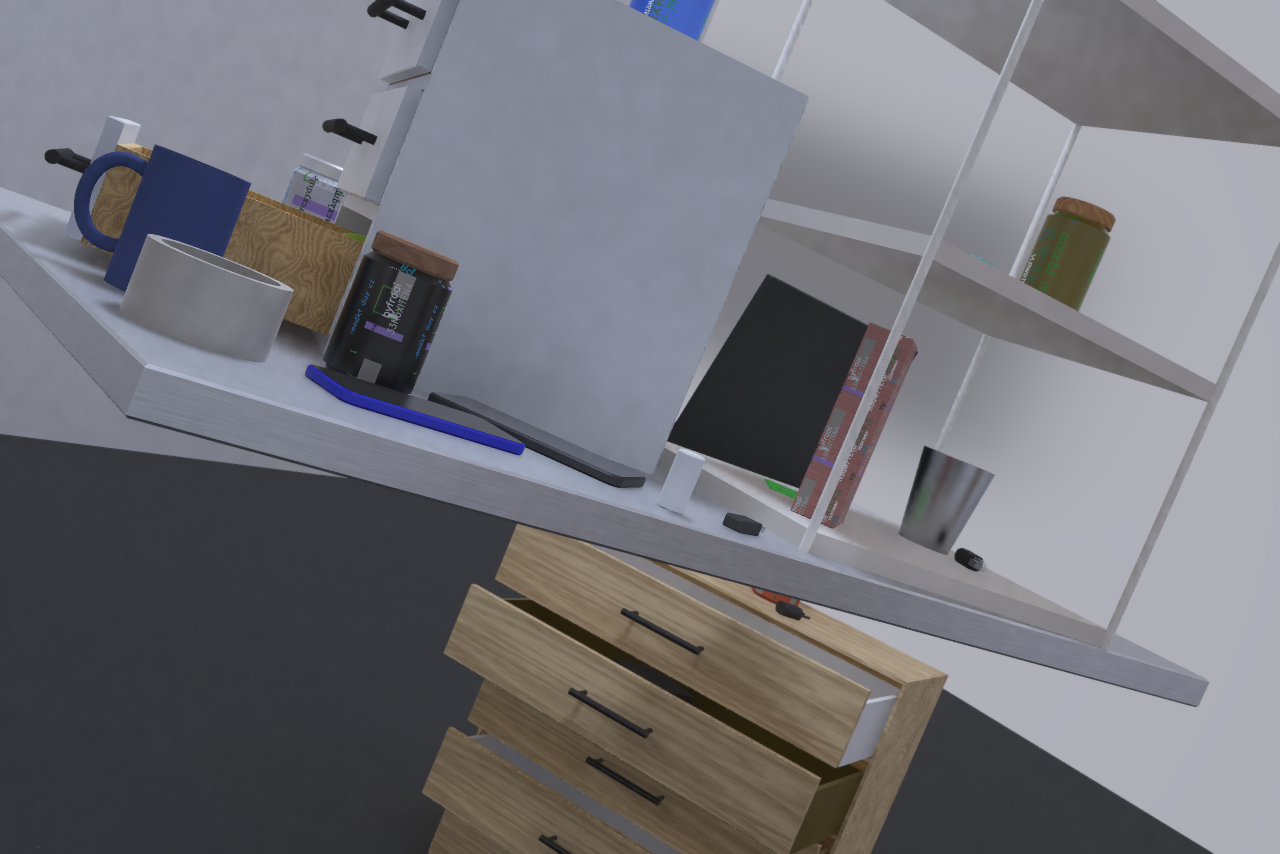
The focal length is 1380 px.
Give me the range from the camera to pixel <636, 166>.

Roughly 1.080 m from the viewpoint.

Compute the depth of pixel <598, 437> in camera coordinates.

1.115 m or so.

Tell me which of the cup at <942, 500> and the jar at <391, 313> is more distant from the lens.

The cup is deeper.

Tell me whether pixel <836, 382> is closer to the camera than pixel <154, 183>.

No.

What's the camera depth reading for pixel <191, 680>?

It's 2.772 m away.

